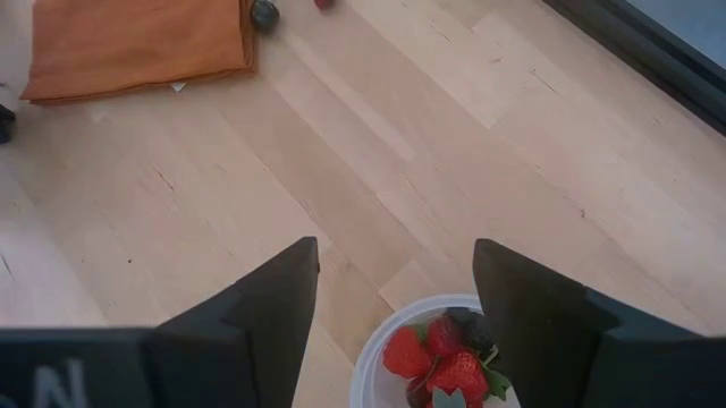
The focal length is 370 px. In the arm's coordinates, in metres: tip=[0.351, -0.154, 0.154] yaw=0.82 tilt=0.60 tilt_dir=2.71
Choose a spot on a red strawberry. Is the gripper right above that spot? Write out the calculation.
Red strawberry: pixel (406, 357)
Spot straight below the gripper: (423, 274)
Error right in the image: about -0.008 m
Error up in the image: about -0.047 m
Image right, in the arm's axes = (cos(yaw), sin(yaw)) = (cos(0.82), sin(0.82)) = (0.682, 0.731)
Image up, in the arm's axes = (-sin(yaw), cos(yaw)) = (-0.731, 0.682)
Move = error right * image right + error up * image up = -0.008 * (0.682, 0.731) + (-0.047) * (-0.731, 0.682) = (0.029, -0.038) m
New position = tip + move = (0.351, -0.154) + (0.029, -0.038) = (0.380, -0.192) m
Distance to move = sqrt(0.029^2 + (-0.038)^2) = 0.048 m
Lined up (within 0.02 m)? 0.048 >= 0.02, so no
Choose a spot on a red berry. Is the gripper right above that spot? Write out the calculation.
Red berry: pixel (445, 330)
Spot straight below the gripper: (423, 274)
Error right in the image: about 0.013 m
Error up in the image: about -0.032 m
Image right, in the arm's axes = (cos(yaw), sin(yaw)) = (cos(0.82), sin(0.82)) = (0.682, 0.731)
Image up, in the arm's axes = (-sin(yaw), cos(yaw)) = (-0.731, 0.682)
Move = error right * image right + error up * image up = 0.013 * (0.682, 0.731) + (-0.032) * (-0.731, 0.682) = (0.032, -0.012) m
New position = tip + move = (0.351, -0.154) + (0.032, -0.012) = (0.383, -0.166) m
Distance to move = sqrt(0.032^2 + (-0.012)^2) = 0.034 m
Lined up (within 0.02 m)? 0.034 >= 0.02, so no
